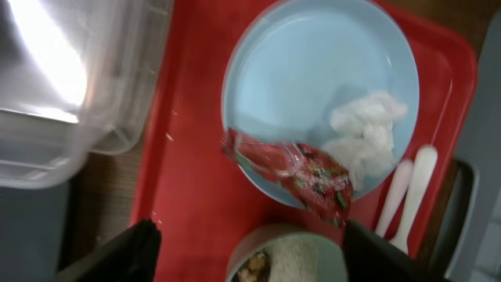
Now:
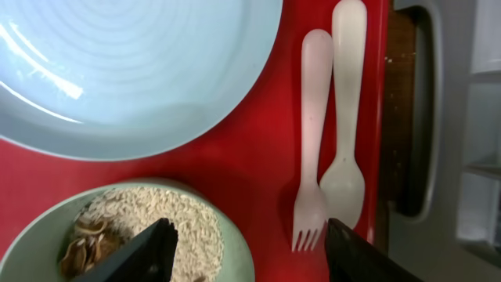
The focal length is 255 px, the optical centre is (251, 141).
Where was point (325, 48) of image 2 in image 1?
[408, 172]
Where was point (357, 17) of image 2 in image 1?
[431, 159]
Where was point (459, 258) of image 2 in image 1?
out of view
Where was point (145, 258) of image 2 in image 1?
on the gripper
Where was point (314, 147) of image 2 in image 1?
[384, 228]
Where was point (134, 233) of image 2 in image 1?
[270, 256]
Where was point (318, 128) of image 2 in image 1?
[390, 217]
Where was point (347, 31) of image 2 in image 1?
[423, 166]
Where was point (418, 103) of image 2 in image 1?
[449, 215]
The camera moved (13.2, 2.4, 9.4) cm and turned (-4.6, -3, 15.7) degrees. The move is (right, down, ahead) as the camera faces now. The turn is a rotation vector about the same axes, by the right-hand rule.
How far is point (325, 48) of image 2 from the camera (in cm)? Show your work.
In image 1: (408, 172)
Lens distortion: small
With the camera's turn undone = (408, 172) rotated by (4.6, 3, -15.7) degrees = (427, 105)
Parallax in x = 427 − 325 = 102 px
Pixels from centre = 427 − 251 = 176 px
Depth = (focal length × move right − pixels from centre × move ahead) / parallax = (255 × 13.2 − 176 × 9.4) / 102 = (3366 − 1654.4) / 102 = 1711.6 / 102 = 16.8 cm
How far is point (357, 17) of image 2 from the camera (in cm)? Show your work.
In image 1: (431, 159)
Lens distortion: small
With the camera's turn undone = (431, 159) rotated by (4.6, 3, -15.7) degrees = (448, 86)
Parallax in x = 448 − 357 = 91 px
Pixels from centre = 448 − 251 = 197 px
Depth = (focal length × move right − pixels from centre × move ahead) / parallax = (255 × 13.2 − 197 × 9.4) / 91 = (3366 − 1851.8) / 91 = 1514.2 / 91 = 16.6 cm
